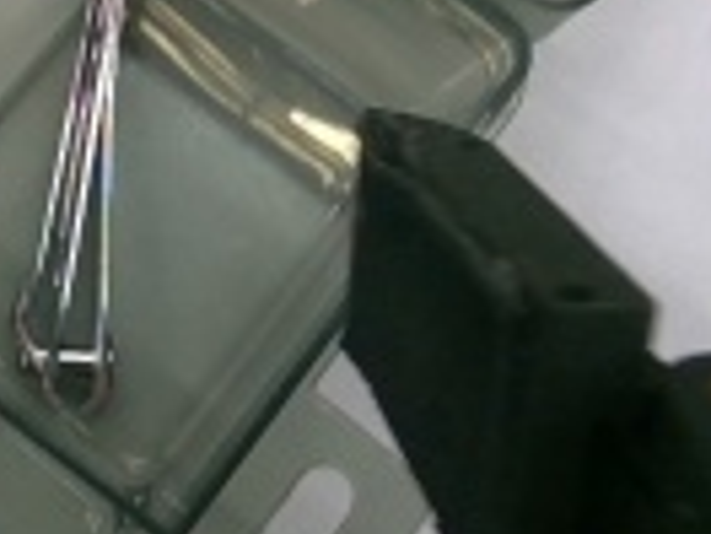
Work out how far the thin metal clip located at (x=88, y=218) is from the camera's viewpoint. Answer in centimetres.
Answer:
15.6 centimetres
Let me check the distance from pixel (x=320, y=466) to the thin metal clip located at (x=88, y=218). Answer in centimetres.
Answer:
4.4 centimetres
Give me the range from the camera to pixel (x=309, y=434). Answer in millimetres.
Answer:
148 millimetres
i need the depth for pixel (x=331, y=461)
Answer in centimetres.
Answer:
15.0 centimetres
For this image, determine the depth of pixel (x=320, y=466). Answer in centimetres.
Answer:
14.9 centimetres
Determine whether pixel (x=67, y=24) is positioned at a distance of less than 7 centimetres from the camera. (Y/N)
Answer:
N
